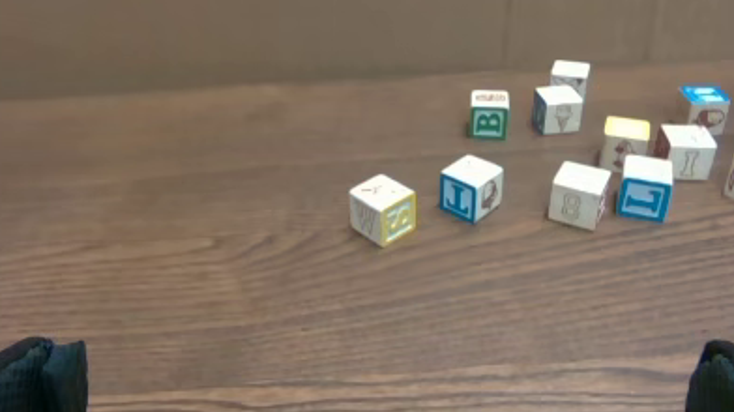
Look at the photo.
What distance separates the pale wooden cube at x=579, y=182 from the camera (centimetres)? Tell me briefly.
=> The pale wooden cube at x=579, y=182 appears at a camera distance of 38.2 cm.
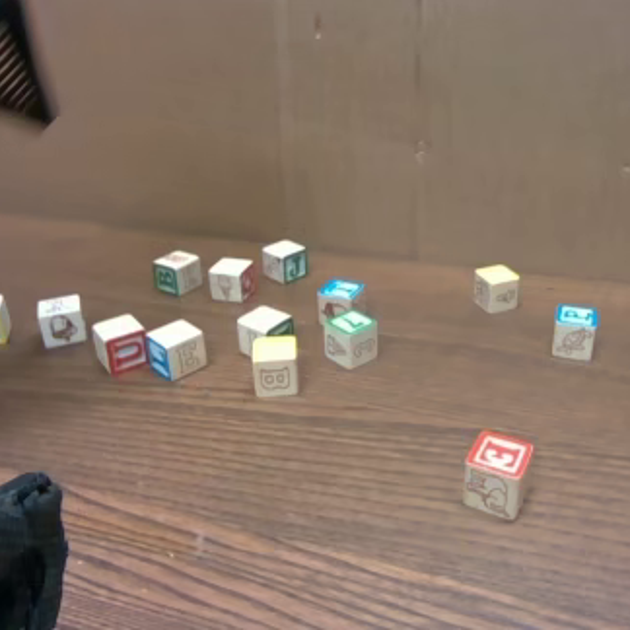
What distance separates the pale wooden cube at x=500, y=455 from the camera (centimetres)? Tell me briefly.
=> The pale wooden cube at x=500, y=455 appears at a camera distance of 33.5 cm.
